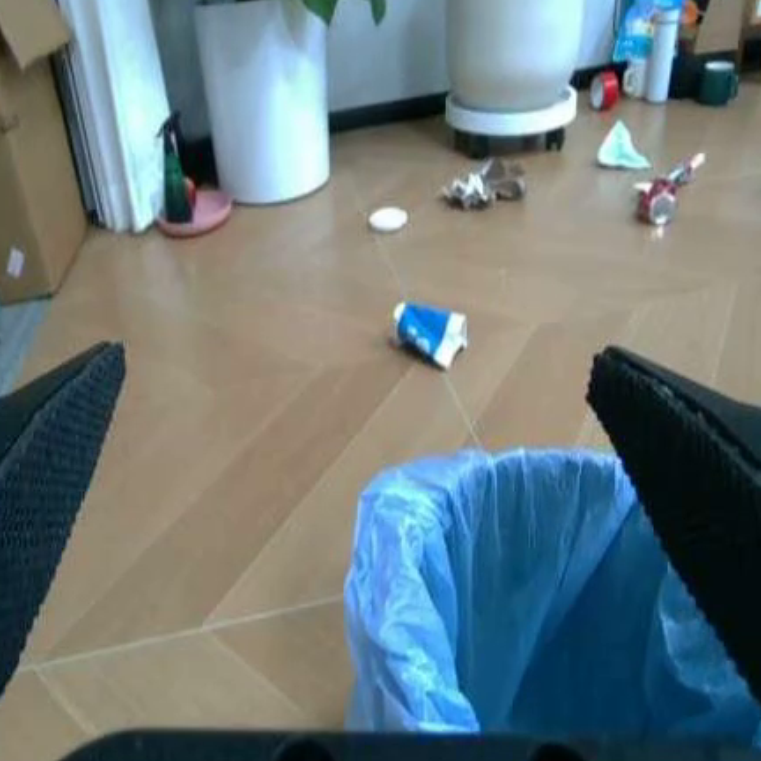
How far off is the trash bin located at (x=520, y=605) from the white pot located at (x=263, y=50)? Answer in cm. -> 126.1 centimetres
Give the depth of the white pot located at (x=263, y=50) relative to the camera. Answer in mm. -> 1444 millimetres
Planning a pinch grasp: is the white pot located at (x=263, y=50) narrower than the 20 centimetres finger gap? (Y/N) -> N
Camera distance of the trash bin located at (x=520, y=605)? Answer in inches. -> 17.9 inches
